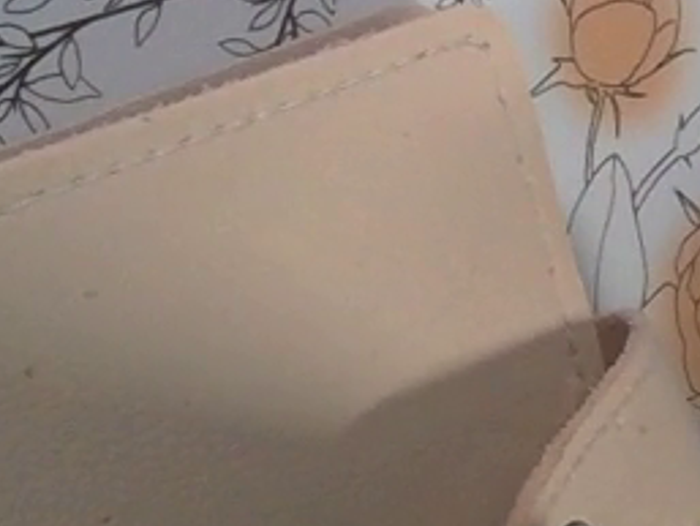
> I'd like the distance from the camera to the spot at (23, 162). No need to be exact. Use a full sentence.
Along the camera's viewing axis, the spot at (23, 162) is 9 cm out.
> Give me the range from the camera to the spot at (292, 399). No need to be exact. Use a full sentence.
The spot at (292, 399) is at a depth of 10 cm.
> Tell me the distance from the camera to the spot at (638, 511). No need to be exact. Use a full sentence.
The image puts the spot at (638, 511) at a depth of 11 cm.
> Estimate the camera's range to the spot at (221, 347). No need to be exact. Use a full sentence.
The estimated depth of the spot at (221, 347) from the camera is 10 cm.
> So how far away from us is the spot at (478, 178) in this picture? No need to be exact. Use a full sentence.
In this image, the depth of the spot at (478, 178) is roughly 11 cm.
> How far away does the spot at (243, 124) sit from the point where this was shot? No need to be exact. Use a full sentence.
The z-distance from the camera to the spot at (243, 124) is 10 cm.
